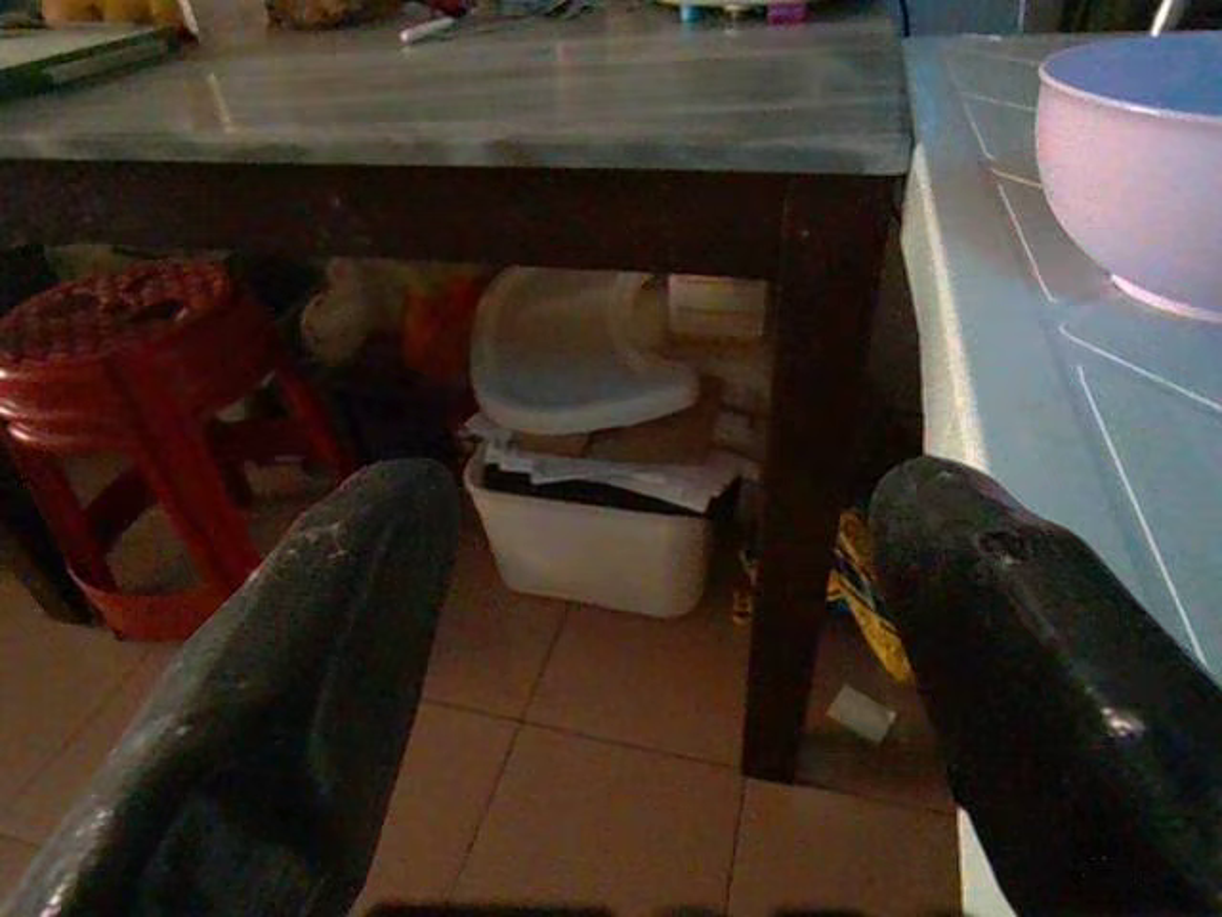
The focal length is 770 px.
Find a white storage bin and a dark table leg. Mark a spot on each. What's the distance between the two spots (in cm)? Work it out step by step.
White storage bin: pixel (596, 554), depth: about 92.7 cm
Dark table leg: pixel (833, 224), depth: about 43.3 cm
Offset across the image: about 28.5 cm
Depth offset = 92.7 - 43.3 = 49.4 cm
Distance = sqrt(offset across the image^2 + depth offset^2) = sqrt(28.5^2 + 49.4^2) = 57.0 cm
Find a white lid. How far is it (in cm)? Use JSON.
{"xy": [558, 363], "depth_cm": 96.4}
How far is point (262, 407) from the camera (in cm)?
109.7
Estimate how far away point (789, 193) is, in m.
0.430
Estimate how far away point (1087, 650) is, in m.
0.063
